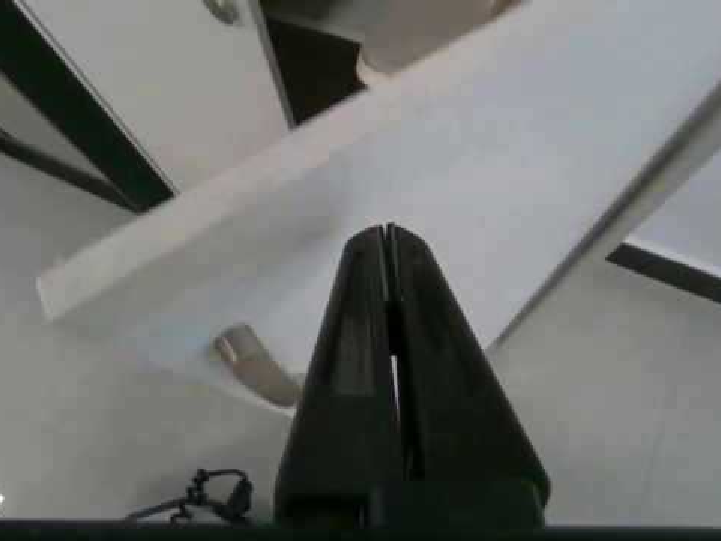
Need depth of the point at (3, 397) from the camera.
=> Close to 41.9 inches.
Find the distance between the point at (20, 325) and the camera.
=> It's roughly 44.0 inches from the lens.
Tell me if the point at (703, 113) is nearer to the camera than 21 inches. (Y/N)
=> Y.
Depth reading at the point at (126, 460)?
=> Estimated at 38.8 inches.
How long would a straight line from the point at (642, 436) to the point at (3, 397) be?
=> Roughly 52.2 inches in a straight line.
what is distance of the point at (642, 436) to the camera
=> The depth is 36.4 inches.
